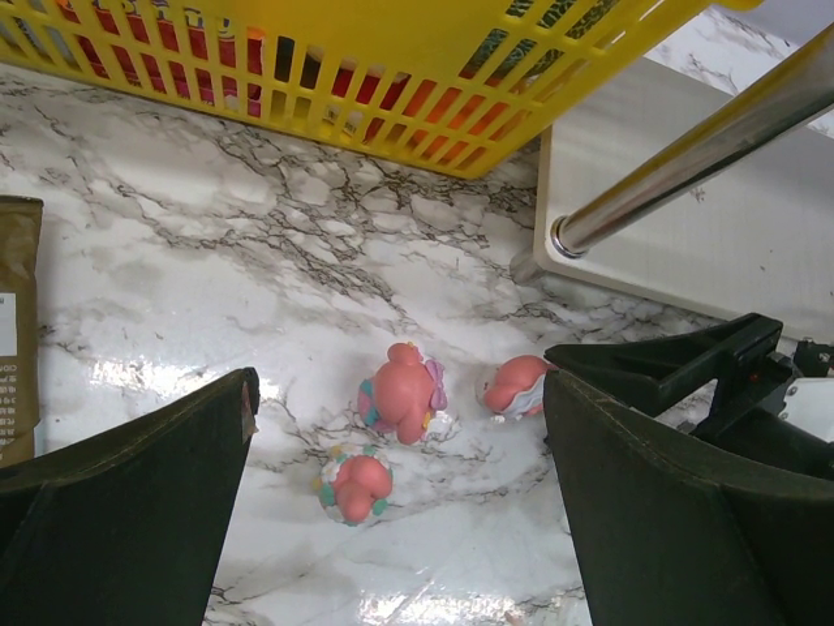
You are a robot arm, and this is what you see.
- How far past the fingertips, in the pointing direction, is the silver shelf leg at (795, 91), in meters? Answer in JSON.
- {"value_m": 0.101}
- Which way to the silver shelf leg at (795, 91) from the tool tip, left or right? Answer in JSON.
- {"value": "right"}
